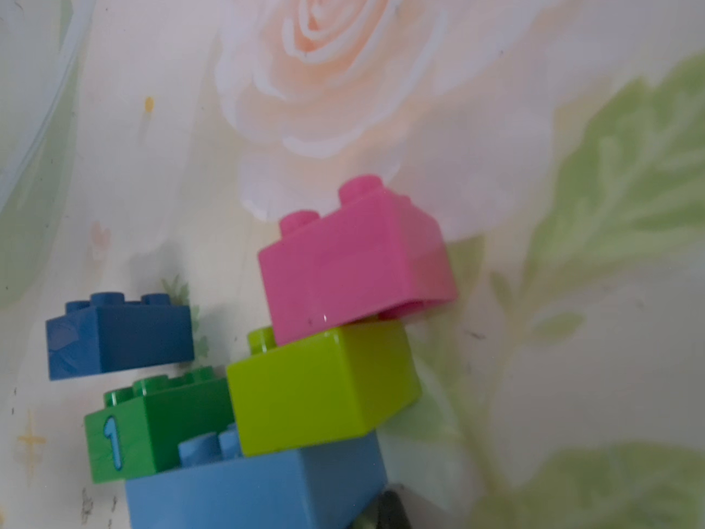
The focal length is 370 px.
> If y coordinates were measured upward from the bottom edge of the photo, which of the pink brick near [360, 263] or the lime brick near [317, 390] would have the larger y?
the pink brick
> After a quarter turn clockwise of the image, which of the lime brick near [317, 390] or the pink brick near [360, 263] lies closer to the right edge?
the pink brick
